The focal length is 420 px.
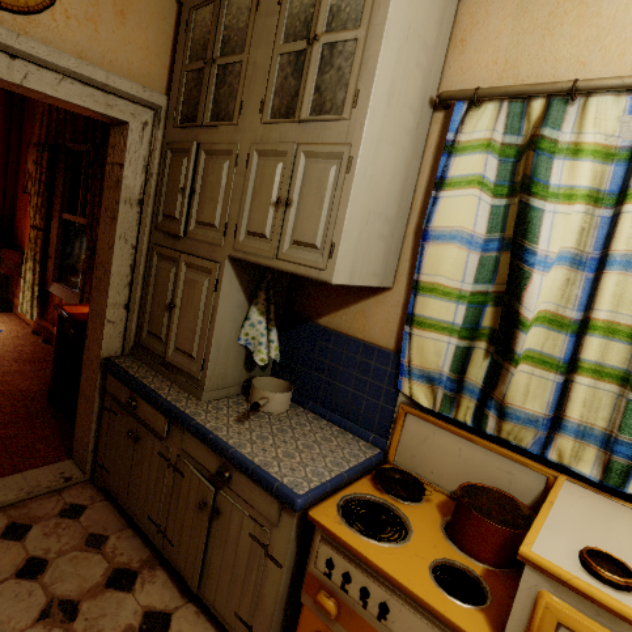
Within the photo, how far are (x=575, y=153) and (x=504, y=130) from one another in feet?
0.90

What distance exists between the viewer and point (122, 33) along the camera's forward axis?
1952 mm

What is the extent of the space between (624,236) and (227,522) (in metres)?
1.76

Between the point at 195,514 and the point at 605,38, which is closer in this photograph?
the point at 605,38

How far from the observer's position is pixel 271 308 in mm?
2167

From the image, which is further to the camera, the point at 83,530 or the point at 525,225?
the point at 83,530

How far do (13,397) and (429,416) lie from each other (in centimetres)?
324

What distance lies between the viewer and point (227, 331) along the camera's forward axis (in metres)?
2.06

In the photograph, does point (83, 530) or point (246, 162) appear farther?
point (83, 530)

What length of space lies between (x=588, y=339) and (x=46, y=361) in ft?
14.5

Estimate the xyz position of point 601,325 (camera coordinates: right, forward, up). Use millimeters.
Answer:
(920, 1469, -24)

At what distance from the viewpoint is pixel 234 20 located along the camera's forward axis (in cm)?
186

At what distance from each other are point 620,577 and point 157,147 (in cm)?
250

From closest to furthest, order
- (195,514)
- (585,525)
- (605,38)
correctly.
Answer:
(585,525) < (605,38) < (195,514)

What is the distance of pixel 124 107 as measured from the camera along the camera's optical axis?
2.06m

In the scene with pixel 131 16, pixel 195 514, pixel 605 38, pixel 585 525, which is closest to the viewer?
pixel 585 525

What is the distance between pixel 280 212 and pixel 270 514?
1.17m

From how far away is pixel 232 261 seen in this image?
1961 mm

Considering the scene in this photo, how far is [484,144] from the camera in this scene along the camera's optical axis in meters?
1.66

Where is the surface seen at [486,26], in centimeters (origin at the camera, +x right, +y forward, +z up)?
(68, 171, 117)

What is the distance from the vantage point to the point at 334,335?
2.15 metres

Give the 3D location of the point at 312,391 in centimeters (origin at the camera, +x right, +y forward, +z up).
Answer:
(-3, 225, -40)

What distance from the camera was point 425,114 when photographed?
1.79 m
